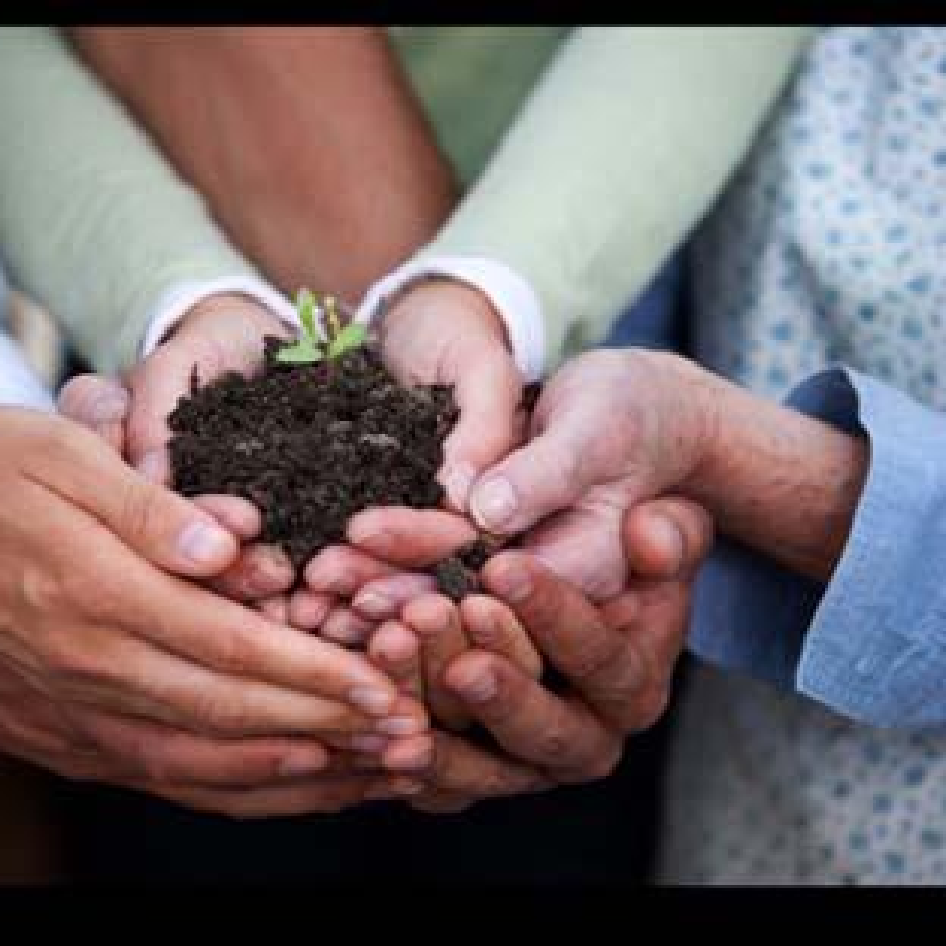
* **the pile of dark soil width, estimated:** 4.8 in.
* **the light blue shirt sleeve seen at (x=877, y=580) distance from the pile of dark soil seen at (x=316, y=447):** 11.3 in.
